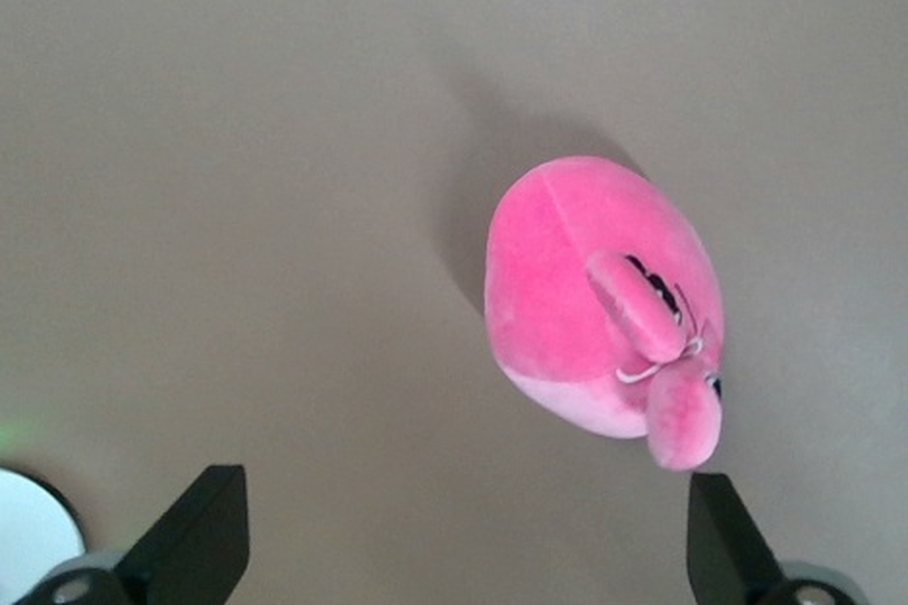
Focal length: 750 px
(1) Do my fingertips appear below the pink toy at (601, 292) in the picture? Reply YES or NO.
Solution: YES
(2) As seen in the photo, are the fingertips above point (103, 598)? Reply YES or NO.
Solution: YES
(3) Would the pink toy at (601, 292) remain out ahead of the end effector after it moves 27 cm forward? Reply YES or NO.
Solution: NO
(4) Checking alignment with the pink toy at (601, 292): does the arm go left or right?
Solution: right
